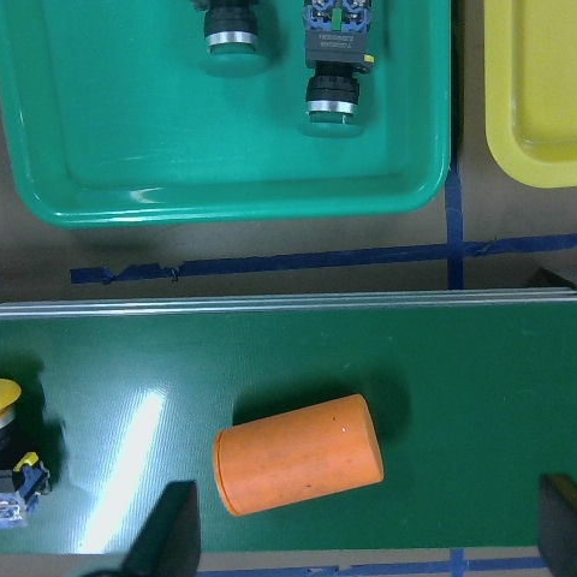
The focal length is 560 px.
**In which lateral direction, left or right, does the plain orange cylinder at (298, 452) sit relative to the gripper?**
My answer: left.

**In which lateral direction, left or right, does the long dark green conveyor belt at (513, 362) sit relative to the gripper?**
My answer: right.

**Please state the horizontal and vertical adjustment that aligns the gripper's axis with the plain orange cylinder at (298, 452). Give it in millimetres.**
Aligning the claw with the plain orange cylinder at (298, 452) in the gripper's frame takes 25 millimetres to the left and 38 millimetres down.

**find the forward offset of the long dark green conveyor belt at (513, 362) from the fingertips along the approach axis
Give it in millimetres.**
Looks like 140 millimetres.

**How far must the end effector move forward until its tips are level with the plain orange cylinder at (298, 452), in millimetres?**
The plain orange cylinder at (298, 452) is 117 millimetres ahead.

